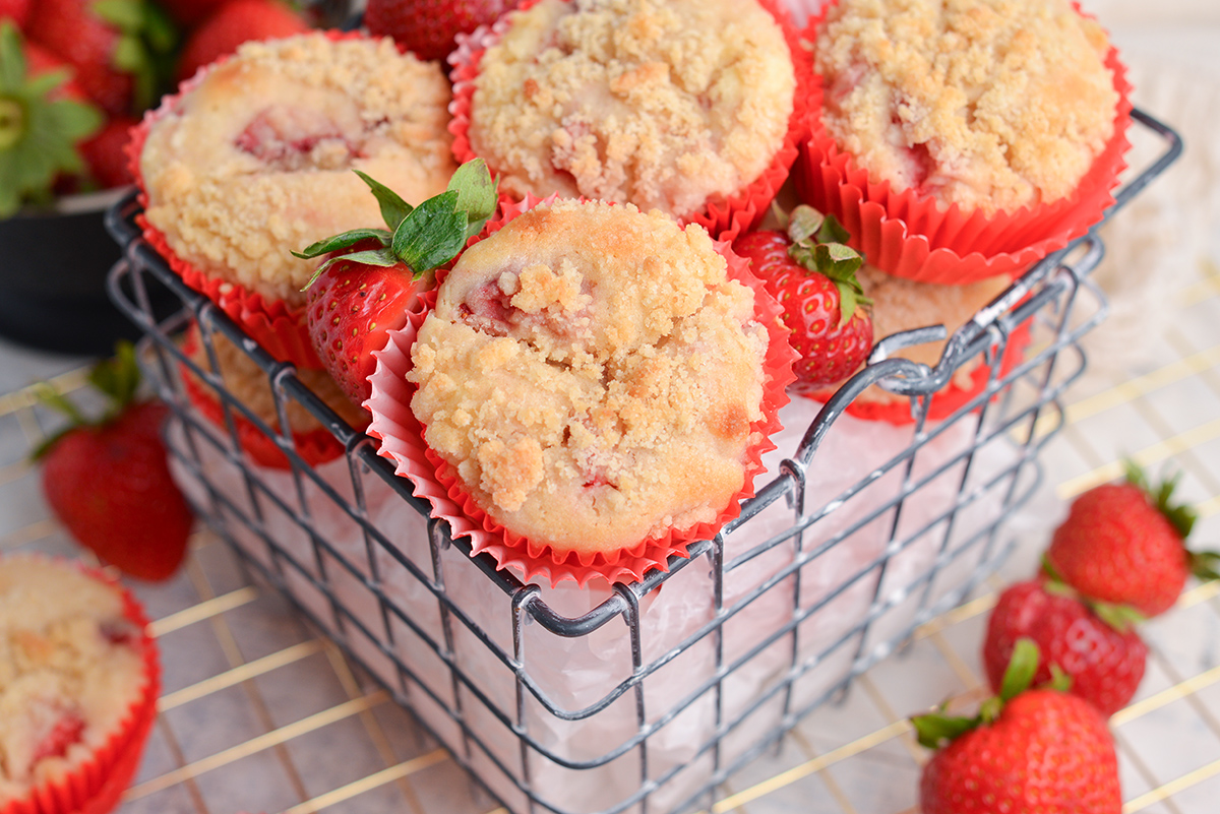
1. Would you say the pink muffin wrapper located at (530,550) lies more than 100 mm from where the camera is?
Yes
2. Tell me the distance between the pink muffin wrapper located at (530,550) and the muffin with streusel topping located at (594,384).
3.1 cm
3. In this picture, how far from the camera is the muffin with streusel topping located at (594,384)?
30.9 cm
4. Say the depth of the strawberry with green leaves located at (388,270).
31.8 cm
